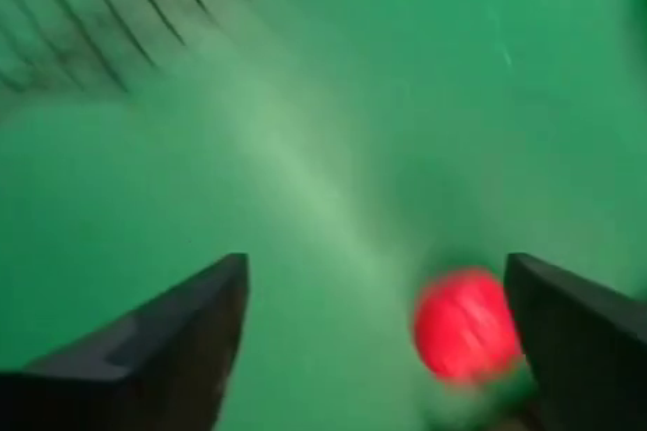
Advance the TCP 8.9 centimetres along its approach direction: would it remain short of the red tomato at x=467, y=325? Yes
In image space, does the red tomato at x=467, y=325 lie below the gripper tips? Yes
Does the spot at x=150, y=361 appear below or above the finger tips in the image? Below
